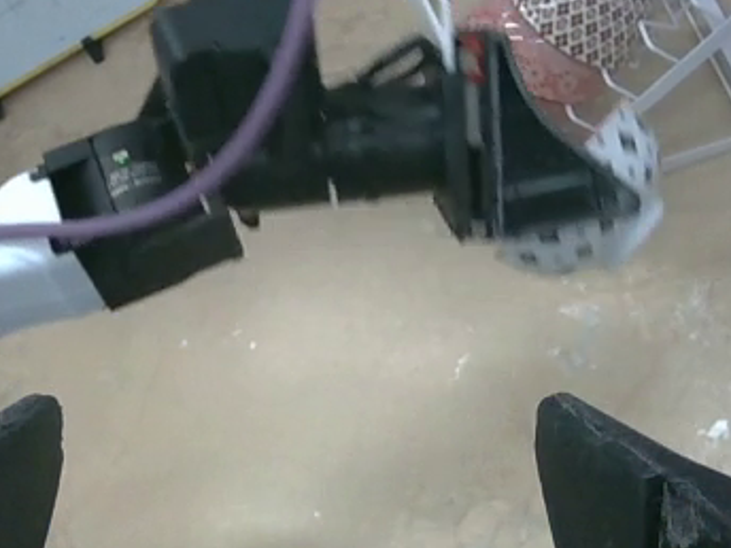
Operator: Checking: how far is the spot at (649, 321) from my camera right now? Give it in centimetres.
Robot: The camera is 62.9 centimetres from the spot at (649, 321).
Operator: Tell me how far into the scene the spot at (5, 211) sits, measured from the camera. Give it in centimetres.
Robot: Depth: 38.5 centimetres.
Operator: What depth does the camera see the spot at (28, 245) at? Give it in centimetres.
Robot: The camera is 37.6 centimetres from the spot at (28, 245).
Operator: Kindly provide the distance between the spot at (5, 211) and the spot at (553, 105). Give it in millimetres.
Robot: That's roughly 396 millimetres.
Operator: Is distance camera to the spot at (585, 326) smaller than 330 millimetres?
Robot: No.
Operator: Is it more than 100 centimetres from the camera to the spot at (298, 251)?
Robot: No.
